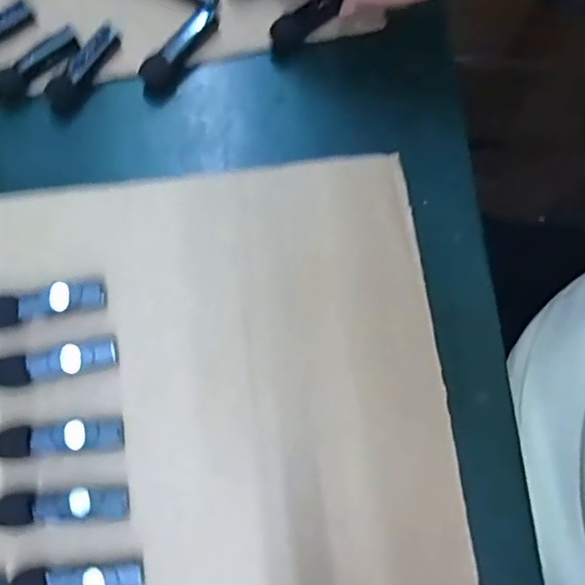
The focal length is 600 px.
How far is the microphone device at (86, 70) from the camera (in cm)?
39.1
